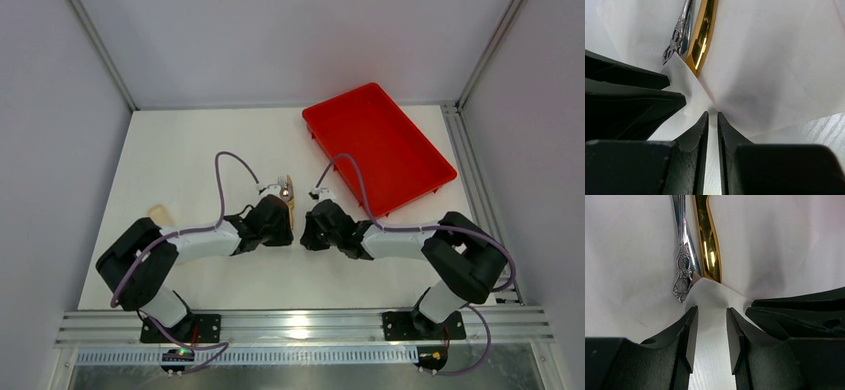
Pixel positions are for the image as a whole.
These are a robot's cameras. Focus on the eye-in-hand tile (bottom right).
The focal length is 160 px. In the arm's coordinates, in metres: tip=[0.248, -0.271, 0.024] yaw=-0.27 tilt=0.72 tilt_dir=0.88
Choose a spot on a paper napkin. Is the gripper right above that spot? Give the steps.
Paper napkin: at (711, 302)
Where the gripper would land: (708, 309)
Error right in the image ≈ 0.003 m
Error up in the image ≈ 0.006 m
Image right, in the arm's axes = (cos(yaw), sin(yaw)) = (cos(-0.27), sin(-0.27)) = (0.964, -0.267)
Image up, in the arm's axes = (-sin(yaw), cos(yaw)) = (0.267, 0.964)
Move = error right × image right + error up × image up = 0.003 × (0.964, -0.267) + 0.006 × (0.267, 0.964) = (0.004, 0.005) m
Goal = tip + move = (0.248, -0.271) + (0.004, 0.005) = (0.252, -0.266) m
Length of the move = √(0.004² + 0.005²) = 0.006 m
Lined up (within 0.02 m)? 0.006 < 0.02, so yes
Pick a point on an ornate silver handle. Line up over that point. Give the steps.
Ornate silver handle: at (682, 272)
Where the gripper would land: (708, 309)
Error right in the image ≈ -0.025 m
Error up in the image ≈ 0.037 m
Image right, in the arm's axes = (cos(yaw), sin(yaw)) = (cos(-0.27), sin(-0.27)) = (0.964, -0.267)
Image up, in the arm's axes = (-sin(yaw), cos(yaw)) = (0.267, 0.964)
Move = error right × image right + error up × image up = -0.025 × (0.964, -0.267) + 0.037 × (0.267, 0.964) = (-0.014, 0.042) m
Goal = tip + move = (0.248, -0.271) + (-0.014, 0.042) = (0.234, -0.229) m
Length of the move = √((-0.014)² + 0.042²) = 0.044 m
Already lined up (within 0.02 m)? 0.044 ≥ 0.02, so no
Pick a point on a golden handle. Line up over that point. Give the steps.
Golden handle: at (709, 248)
Where the gripper would land: (708, 309)
Error right in the image ≈ -0.001 m
Error up in the image ≈ 0.058 m
Image right, in the arm's axes = (cos(yaw), sin(yaw)) = (cos(-0.27), sin(-0.27)) = (0.964, -0.267)
Image up, in the arm's axes = (-sin(yaw), cos(yaw)) = (0.267, 0.964)
Move = error right × image right + error up × image up = -0.001 × (0.964, -0.267) + 0.058 × (0.267, 0.964) = (0.015, 0.056) m
Goal = tip + move = (0.248, -0.271) + (0.015, 0.056) = (0.263, -0.215) m
Length of the move = √(0.015² + 0.056²) = 0.058 m
Already lined up (within 0.02 m)? 0.058 ≥ 0.02, so no
